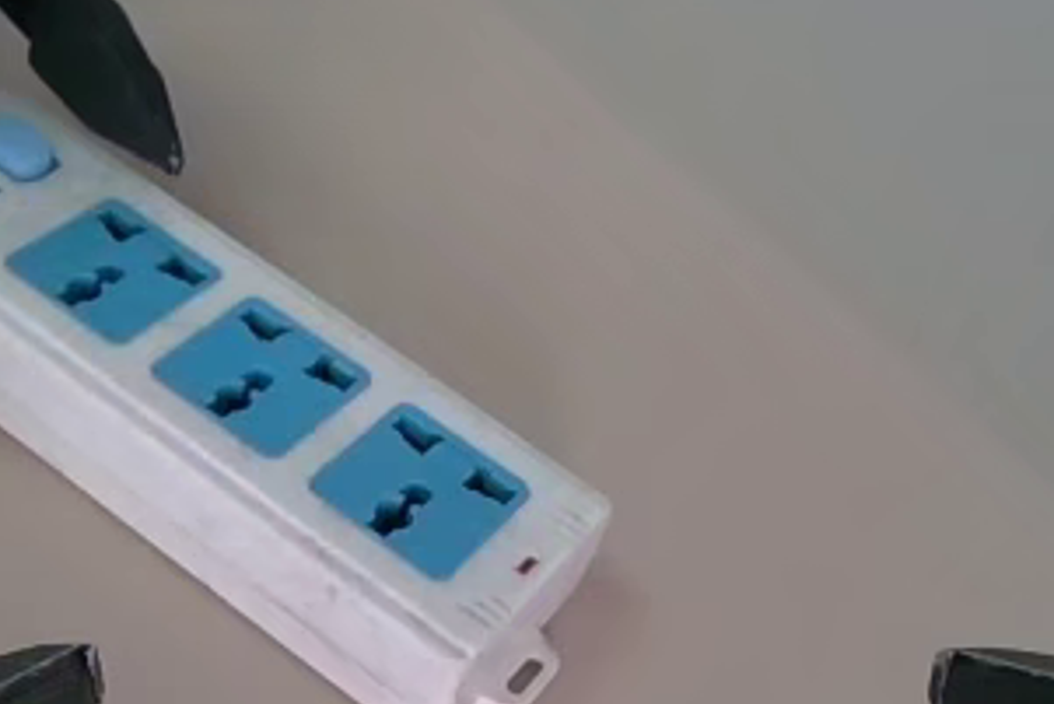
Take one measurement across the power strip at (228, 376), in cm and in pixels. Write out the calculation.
Real size ~ 6.1 cm
Endpoints: (127, 520), (293, 285)
Apparent size = sqrt((293 - 127)**2 + (520 - 285)**2) = 288 px
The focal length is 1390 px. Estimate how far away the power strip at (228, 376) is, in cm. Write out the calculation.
Depth = focal length * real size / apparent size = 1390 * 6.1 / 288 = 29.4 cm
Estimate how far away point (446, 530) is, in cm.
26.8
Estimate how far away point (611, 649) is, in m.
0.30
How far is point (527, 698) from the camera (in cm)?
28.7
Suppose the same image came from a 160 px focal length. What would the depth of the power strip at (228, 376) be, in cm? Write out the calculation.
Depth = focal length * real size / apparent size = 160 * 6.1 / 288 = 3.4 cm
